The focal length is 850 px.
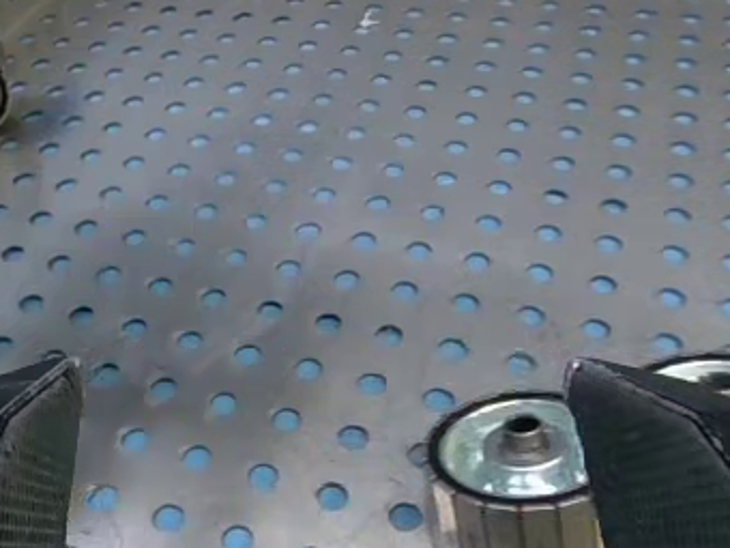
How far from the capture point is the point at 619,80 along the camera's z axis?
0.282 m

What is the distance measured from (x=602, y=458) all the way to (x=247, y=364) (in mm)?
115

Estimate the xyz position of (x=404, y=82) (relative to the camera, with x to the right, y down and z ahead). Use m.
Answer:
(0.012, -0.063, 0.285)

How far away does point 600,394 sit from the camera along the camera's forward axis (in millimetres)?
102

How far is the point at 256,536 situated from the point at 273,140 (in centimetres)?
13.4

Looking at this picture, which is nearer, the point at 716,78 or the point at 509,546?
the point at 509,546

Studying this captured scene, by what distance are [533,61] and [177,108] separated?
0.390ft

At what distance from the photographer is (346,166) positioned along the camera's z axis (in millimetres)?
256

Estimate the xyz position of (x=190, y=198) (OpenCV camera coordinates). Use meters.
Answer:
(-0.051, -0.022, 0.245)

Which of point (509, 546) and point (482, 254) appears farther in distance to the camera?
point (482, 254)

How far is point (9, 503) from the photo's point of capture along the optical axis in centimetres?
7.0

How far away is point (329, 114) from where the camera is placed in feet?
0.896

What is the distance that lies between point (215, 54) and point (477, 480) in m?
0.203

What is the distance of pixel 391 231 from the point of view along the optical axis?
233 mm

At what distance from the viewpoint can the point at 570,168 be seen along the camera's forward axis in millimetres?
254

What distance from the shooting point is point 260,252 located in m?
0.229

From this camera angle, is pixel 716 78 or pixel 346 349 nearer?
pixel 346 349

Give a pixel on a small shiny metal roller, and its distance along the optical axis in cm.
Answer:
(514, 488), 14.6 cm
